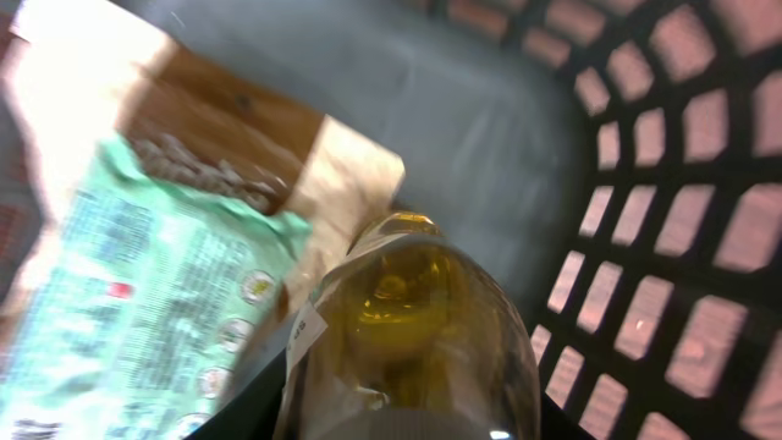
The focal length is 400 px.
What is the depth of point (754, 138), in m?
0.11
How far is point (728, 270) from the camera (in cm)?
11.0
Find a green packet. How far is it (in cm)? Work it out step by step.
Location: (155, 297)
Endpoints: (45, 280), (232, 363)
Size in the image = sqrt((232 - 45)**2 + (363 - 280)**2) = 205 px
Actual size ~ 6.8 cm
Depth = focal length * actual size / size in the image = 400 * 6.8 / 205 = 13.3 cm
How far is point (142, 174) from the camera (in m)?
0.14
